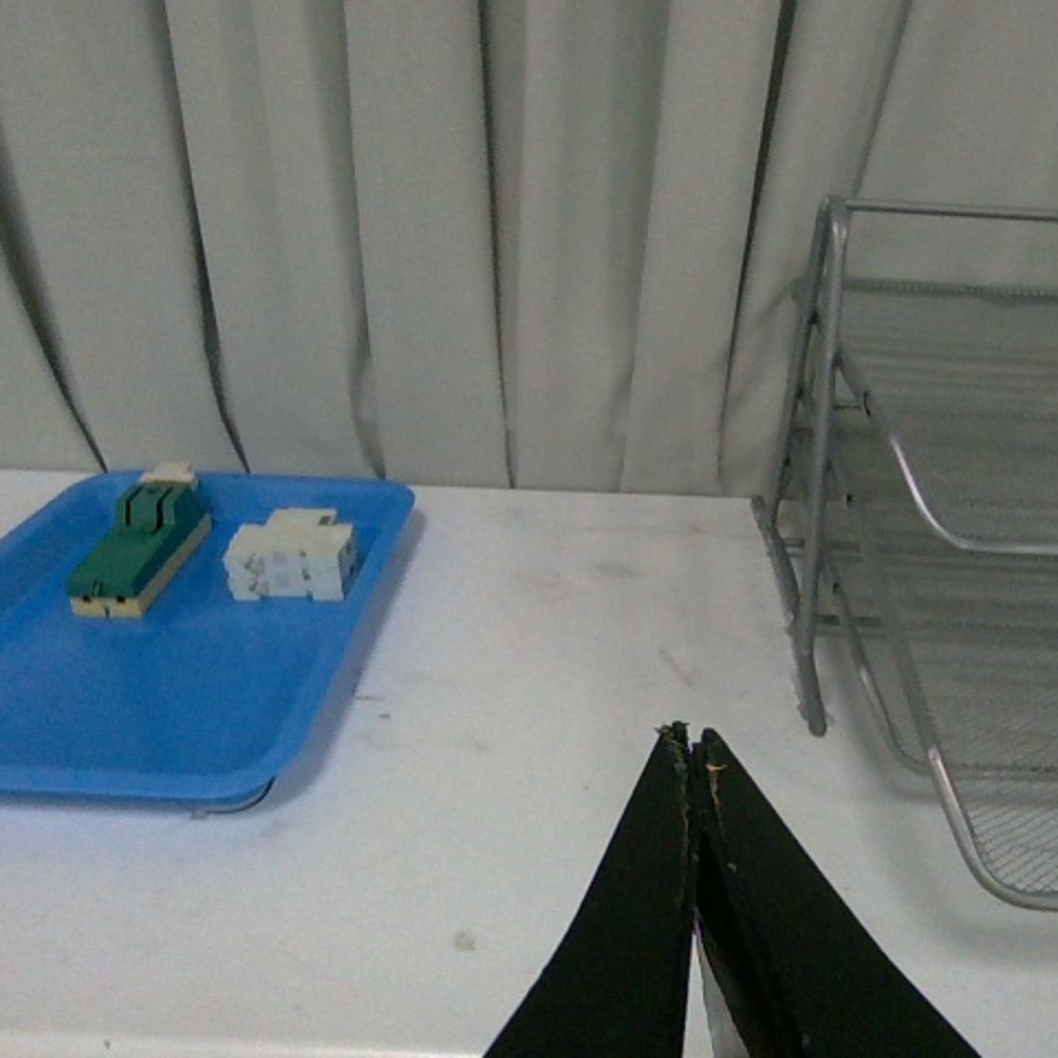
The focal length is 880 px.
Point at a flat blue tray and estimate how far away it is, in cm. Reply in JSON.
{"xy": [25, 706], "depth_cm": 49.5}
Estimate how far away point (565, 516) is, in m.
0.709
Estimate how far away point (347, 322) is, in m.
0.653
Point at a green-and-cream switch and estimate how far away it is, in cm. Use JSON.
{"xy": [137, 545], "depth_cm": 59.6}
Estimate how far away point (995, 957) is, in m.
0.373
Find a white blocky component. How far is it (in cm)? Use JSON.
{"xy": [285, 558], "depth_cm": 57.9}
